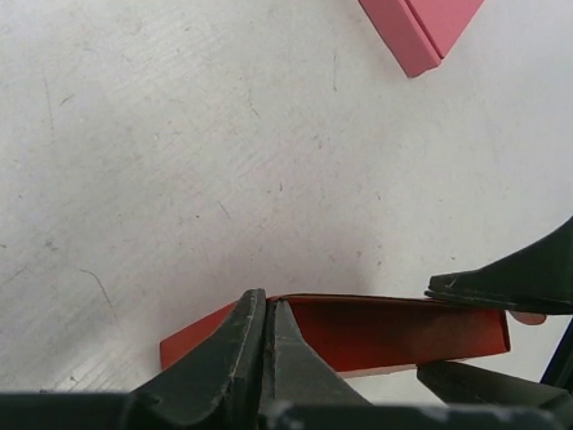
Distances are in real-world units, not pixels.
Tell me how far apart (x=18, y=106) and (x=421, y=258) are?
240mm

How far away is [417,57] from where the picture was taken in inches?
12.48

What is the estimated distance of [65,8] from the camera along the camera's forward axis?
211 mm

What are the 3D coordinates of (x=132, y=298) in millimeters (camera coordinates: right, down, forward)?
(-66, 36, 215)

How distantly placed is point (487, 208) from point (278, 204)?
0.186 metres

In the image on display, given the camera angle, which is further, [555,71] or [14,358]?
[555,71]

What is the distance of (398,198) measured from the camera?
318mm

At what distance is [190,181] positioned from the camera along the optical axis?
23.6 cm

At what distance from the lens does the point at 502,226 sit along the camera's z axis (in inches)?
15.07

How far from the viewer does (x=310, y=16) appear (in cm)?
28.8

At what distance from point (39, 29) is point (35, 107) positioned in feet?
0.105

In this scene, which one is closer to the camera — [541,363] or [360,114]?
[360,114]

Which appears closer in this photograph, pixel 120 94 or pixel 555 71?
pixel 120 94

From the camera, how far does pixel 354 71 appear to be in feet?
1.001

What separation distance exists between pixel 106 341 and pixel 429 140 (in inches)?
9.38

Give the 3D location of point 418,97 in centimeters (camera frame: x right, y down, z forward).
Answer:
(8.7, -7.6, 33.8)

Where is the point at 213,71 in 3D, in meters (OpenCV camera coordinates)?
(-0.035, -0.069, 0.249)

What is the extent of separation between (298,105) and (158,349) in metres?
0.146

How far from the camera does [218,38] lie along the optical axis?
0.253 m

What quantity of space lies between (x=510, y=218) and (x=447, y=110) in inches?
4.05

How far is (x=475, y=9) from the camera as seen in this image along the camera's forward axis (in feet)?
1.110

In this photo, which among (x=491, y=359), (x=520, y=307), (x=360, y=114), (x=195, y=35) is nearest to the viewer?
(x=520, y=307)

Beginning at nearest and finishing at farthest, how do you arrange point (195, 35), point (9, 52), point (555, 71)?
point (9, 52) < point (195, 35) < point (555, 71)
